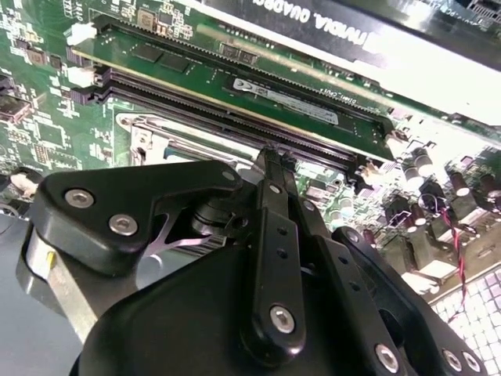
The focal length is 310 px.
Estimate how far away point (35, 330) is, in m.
0.197
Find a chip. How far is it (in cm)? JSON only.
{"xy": [150, 54], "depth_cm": 12.5}
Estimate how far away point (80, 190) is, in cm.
7.5
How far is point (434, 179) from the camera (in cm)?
17.3
